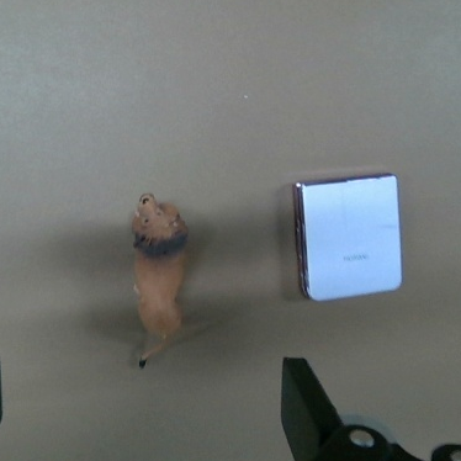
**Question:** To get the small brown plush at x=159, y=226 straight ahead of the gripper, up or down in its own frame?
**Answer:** Go up.

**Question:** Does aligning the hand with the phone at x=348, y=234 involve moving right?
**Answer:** yes

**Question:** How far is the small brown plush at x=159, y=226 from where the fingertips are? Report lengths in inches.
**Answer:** 5.6 in, roughly.

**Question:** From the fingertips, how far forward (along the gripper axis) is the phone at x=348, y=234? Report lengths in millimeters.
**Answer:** Roughly 183 mm ahead of the tips.

